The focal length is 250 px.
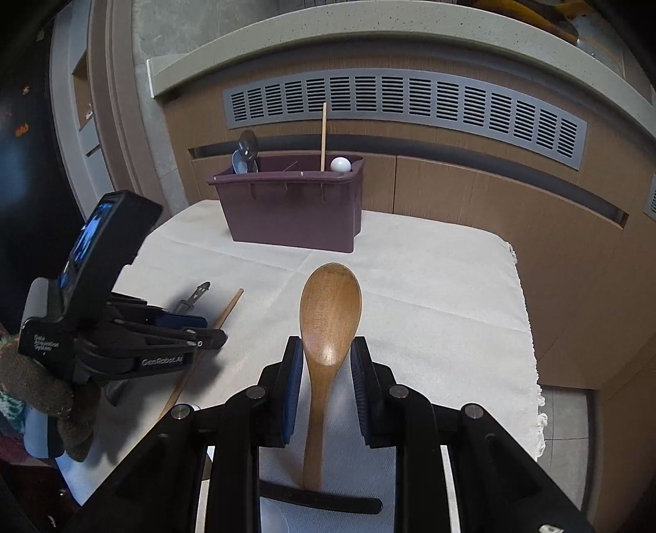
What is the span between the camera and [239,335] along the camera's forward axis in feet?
0.745

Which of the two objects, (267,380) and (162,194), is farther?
(162,194)

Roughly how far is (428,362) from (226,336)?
0.605ft

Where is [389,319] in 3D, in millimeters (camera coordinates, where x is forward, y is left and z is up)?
(229, -59, -38)

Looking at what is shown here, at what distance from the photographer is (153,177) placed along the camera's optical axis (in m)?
0.428

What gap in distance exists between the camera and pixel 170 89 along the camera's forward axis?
336 millimetres

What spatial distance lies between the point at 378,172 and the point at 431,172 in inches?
3.15

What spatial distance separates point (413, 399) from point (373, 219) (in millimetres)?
322

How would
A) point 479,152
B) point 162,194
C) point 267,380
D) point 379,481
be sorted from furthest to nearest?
point 162,194
point 479,152
point 379,481
point 267,380

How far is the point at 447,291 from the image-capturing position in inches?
9.75

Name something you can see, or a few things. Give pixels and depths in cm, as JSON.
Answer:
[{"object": "grey vent", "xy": [401, 107], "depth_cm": 26.9}, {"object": "white-ended utensil", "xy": [342, 164], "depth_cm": 23.9}, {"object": "brown wooden spoon", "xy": [330, 311], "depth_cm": 13.1}]

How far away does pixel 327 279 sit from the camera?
0.143 m

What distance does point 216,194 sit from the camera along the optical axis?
502 millimetres

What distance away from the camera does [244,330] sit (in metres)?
0.232

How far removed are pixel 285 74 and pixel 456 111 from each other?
0.819 feet

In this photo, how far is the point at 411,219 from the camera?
357mm

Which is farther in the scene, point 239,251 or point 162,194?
point 162,194

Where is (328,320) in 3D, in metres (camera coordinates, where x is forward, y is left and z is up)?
(0.129, -0.001, -0.022)
